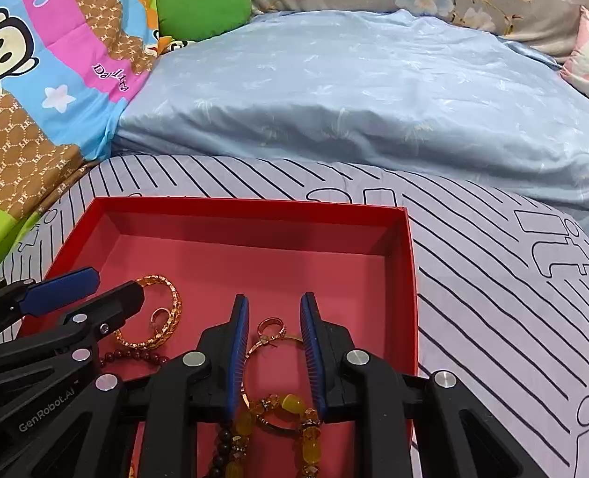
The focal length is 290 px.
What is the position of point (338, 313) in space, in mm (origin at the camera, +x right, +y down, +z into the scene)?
(28, 47, 178)

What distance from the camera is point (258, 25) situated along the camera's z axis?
2.388ft

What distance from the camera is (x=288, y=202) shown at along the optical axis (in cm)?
18.4

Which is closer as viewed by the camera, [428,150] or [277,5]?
[428,150]

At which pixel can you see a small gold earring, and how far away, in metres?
(271, 330), 0.175 metres

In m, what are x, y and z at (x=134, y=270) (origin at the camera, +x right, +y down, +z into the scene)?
(-0.131, 0.027, 0.213)

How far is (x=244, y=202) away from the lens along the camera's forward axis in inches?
7.46

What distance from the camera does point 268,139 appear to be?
13.55 inches

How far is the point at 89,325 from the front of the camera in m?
0.091

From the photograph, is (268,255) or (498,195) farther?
(498,195)

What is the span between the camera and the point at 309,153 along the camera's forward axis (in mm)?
343

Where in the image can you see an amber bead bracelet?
[301,437]

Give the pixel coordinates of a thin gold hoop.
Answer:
(247, 381)

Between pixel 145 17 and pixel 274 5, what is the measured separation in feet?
1.617

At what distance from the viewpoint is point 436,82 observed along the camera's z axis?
350mm

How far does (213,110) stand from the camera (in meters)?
0.336

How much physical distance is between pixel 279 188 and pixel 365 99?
160mm

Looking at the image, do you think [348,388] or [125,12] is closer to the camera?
[348,388]

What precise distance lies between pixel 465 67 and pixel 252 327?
0.576 m

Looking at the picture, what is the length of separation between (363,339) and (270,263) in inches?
3.35

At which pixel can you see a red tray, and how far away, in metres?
(249, 206), 0.191 metres
